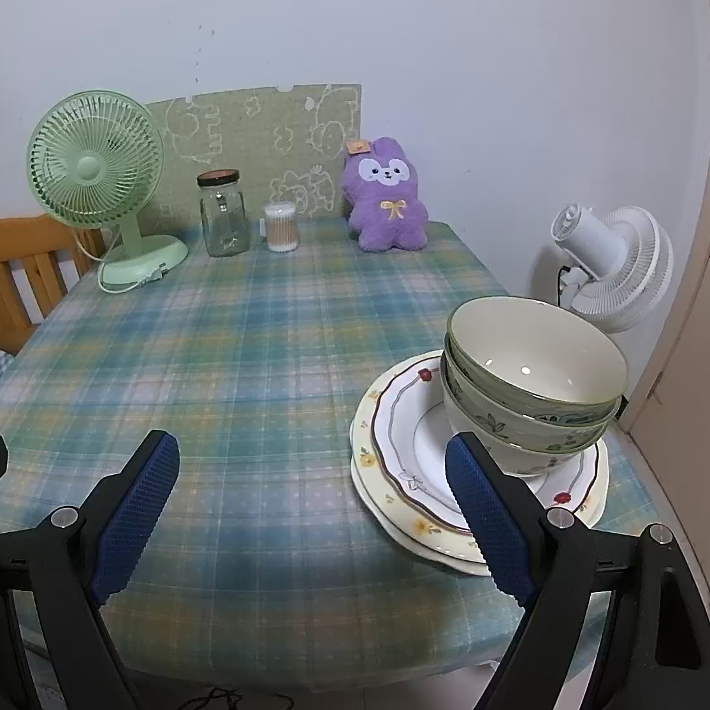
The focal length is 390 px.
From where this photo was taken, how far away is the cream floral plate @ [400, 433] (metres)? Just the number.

0.274

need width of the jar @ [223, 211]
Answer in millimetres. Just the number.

72

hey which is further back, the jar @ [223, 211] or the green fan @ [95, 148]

jar

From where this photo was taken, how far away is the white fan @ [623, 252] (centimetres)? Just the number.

58.8

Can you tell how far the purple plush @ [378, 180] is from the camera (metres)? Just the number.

0.618

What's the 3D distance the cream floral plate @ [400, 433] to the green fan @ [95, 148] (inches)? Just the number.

19.9

